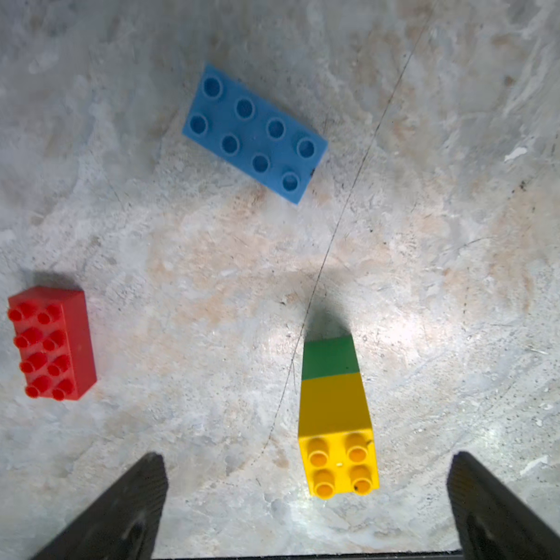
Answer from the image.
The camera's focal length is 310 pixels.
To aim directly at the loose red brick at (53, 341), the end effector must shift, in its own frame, down.
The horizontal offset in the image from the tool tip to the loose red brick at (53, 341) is 14.7 centimeters to the left.
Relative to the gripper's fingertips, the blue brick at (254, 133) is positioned 2.5 centimeters to the left, 8.1 centimeters up and 10.1 centimeters forward.
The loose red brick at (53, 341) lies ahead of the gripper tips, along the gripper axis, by 8.7 centimeters.
